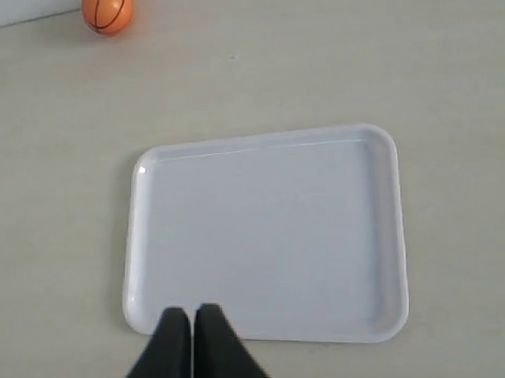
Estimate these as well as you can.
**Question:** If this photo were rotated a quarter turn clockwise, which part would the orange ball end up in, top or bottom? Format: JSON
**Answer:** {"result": "top"}

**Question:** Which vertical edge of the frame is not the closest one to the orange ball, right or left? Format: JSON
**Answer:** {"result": "right"}

